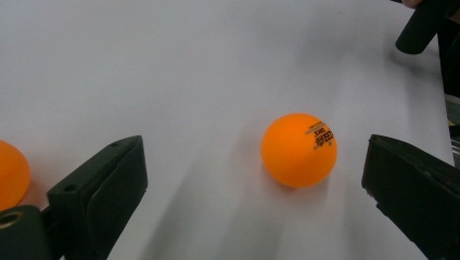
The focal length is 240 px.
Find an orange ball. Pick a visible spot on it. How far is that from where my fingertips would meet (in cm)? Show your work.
Where the fingertips would meet: at (250, 145), depth ≈ 11.4 cm
Orange ball: at (299, 144), depth ≈ 11.2 cm
Forward = object depth − fingertip depth = 11.2 − 11.4 = -0.2 cm
Right of the fingertips ≈ 2.4 cm
Down from the fingertips ≈ -0.1 cm
Total distance = √(forward² + right² + down²) = √((-0.2)² + 2.4² + (-0.1)²) = 2.4 cm
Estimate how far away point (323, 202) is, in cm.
13.8
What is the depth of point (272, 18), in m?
0.26
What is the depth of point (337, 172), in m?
0.15
